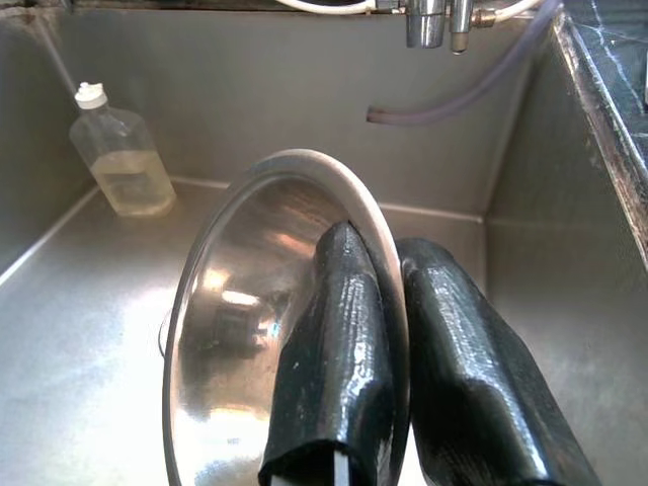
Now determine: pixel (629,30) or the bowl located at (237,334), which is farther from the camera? Pixel (629,30)
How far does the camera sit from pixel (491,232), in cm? 41.3 centimetres
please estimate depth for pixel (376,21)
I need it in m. 0.361 metres
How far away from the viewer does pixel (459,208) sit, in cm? 47.7 centimetres
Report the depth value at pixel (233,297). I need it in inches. 6.7 inches
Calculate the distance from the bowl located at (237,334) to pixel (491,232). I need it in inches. 12.7 inches
